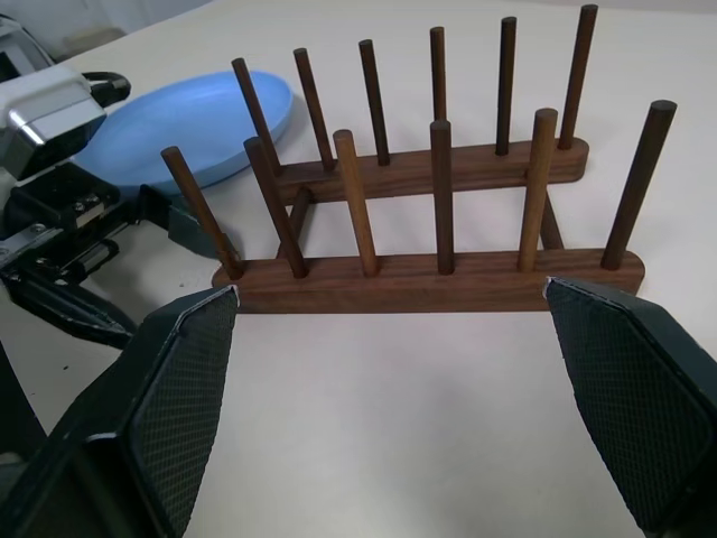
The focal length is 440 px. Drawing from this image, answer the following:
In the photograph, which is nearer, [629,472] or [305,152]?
[629,472]

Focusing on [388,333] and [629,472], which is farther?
[388,333]

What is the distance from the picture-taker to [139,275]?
282mm

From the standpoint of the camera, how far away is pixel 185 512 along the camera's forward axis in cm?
7.0

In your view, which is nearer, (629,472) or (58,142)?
(629,472)

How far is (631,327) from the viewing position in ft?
0.235

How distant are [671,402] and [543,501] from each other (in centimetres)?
11.6

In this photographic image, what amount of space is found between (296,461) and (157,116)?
390 millimetres

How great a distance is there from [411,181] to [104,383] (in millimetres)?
252

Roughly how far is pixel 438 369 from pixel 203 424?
0.144 m

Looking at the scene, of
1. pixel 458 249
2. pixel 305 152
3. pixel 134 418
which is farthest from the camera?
pixel 305 152

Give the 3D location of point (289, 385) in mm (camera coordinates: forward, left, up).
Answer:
(214, 31, -56)

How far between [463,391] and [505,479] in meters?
0.039

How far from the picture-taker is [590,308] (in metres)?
0.083

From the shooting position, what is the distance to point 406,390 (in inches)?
7.86

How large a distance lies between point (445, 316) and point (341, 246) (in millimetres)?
84

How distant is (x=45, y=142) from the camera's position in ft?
0.598

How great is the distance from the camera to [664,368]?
0.211 feet

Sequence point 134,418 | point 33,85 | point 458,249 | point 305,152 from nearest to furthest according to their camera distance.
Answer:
point 134,418, point 33,85, point 458,249, point 305,152

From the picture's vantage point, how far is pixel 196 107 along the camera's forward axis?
445mm

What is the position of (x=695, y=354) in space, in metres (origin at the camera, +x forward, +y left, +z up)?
(0.065, -0.051, -0.013)

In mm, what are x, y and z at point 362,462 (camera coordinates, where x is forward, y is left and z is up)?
(182, -4, -79)

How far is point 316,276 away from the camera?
0.772 ft
